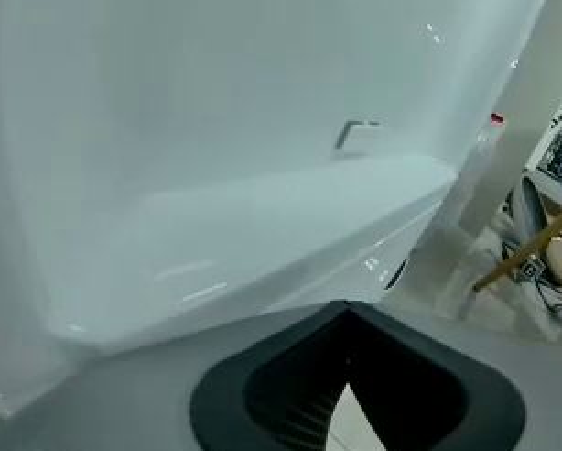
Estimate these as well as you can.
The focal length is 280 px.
1. Do you think point column 539, row 259 or the door panel at column 273, row 224 is closer to the camera?
door panel at column 273, row 224
2. How far is point column 174, row 187 from where the picture was taken? Answer in millimetres. Roughly is fine.
72
3. Find the distance between the door panel at column 273, row 224 and point column 328, row 204. Answer in millimetres. Roughly is fine.
28
4. depth from camera for point column 482, row 219
Answer in millimetres. Roughly is fine.
981
